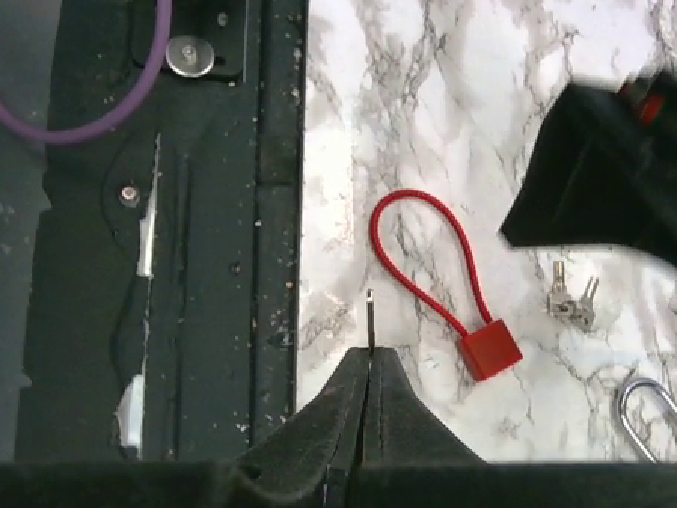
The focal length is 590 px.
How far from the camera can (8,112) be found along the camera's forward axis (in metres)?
0.365

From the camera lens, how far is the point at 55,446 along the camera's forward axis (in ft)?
1.077

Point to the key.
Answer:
[371, 323]

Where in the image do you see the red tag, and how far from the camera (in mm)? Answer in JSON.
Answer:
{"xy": [489, 350], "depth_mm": 373}

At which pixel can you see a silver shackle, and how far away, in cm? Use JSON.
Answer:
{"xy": [623, 404], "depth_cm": 38.8}

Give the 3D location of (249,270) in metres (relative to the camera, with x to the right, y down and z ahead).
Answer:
(-0.055, 0.011, 0.378)

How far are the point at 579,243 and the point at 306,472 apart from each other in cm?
19.3

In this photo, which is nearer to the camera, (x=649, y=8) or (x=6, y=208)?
(x=6, y=208)

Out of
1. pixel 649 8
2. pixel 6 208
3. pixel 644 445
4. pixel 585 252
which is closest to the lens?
pixel 6 208

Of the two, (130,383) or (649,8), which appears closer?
(130,383)

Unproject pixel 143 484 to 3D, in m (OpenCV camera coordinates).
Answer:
(-0.011, 0.013, 0.034)

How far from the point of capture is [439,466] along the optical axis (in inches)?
1.30

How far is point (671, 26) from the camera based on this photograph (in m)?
0.500

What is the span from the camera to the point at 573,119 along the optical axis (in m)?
0.219

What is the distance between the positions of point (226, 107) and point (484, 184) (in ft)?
0.607

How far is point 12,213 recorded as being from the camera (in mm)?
357

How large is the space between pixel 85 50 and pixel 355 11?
0.184 metres

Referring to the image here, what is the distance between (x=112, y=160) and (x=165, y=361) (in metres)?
0.126

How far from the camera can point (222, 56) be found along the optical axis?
1.331 ft

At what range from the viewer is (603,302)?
16.42 inches
